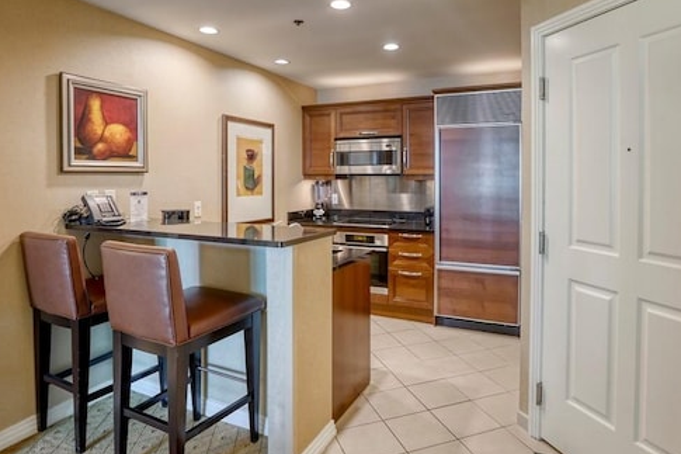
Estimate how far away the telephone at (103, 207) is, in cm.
245.3
